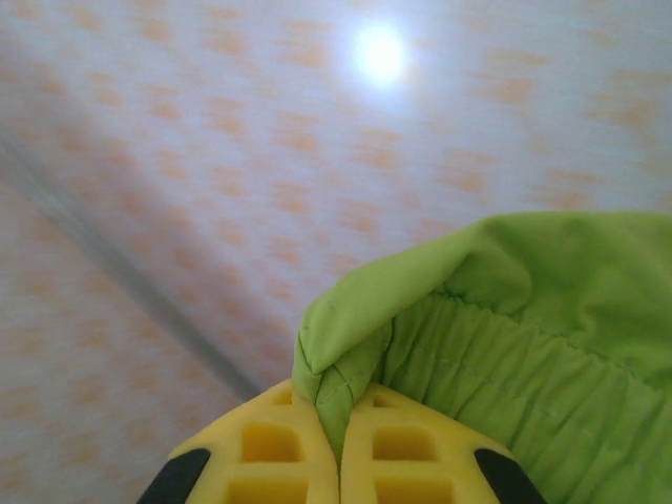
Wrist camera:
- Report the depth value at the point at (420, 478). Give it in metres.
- 0.06 meters
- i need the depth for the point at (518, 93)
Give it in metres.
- 0.35 meters
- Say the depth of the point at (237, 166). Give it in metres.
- 0.53 meters
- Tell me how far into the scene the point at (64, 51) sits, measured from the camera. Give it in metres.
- 0.52 meters
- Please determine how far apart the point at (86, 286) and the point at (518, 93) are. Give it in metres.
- 0.74 meters
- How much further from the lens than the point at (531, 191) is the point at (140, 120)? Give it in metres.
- 0.14 meters
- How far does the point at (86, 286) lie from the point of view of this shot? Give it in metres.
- 0.73 meters
